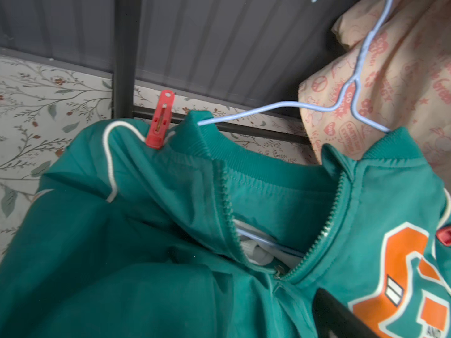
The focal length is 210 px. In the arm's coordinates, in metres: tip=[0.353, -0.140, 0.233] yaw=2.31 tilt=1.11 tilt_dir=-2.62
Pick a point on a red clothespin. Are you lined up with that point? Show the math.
Red clothespin: at (160, 120)
Spot straight below the gripper: (141, 319)
Gap right in the picture ≈ -0.033 m (measured in the arm's xy plane; from this camera angle, the point appears right of the landing spot)
Gap up in the picture ≈ 0.127 m
Picture right, in the arm's axes = (cos(yaw), sin(yaw)) = (cos(2.31), sin(2.31)) = (-0.674, 0.739)
Picture up, in the arm's axes = (-sin(yaw), cos(yaw)) = (-0.739, -0.674)
Move = gap right * picture right + gap up * picture up = -0.033 * (-0.674, 0.739) + 0.127 * (-0.739, -0.674) = (-0.072, -0.110) m
Target = tip + move = (0.353, -0.140) + (-0.072, -0.110) = (0.281, -0.250) m
Distance to move = sqrt((-0.072)^2 + (-0.110)^2) = 0.131 m
Lined up (within 0.02 m)? 0.131 >= 0.02, so no
